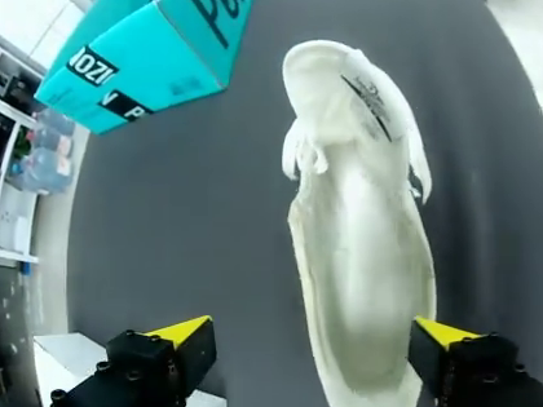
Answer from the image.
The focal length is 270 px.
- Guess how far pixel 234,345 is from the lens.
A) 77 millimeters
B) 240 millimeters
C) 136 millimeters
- B
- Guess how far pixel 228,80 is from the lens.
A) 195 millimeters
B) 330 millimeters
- B
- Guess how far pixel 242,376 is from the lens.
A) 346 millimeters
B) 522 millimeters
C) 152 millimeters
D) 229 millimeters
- D
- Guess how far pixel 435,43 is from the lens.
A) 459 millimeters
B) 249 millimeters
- B
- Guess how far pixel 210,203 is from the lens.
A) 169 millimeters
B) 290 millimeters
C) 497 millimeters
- B
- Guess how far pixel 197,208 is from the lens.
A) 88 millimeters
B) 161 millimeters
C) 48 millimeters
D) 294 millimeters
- D
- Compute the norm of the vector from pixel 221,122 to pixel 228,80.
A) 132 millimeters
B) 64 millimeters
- B
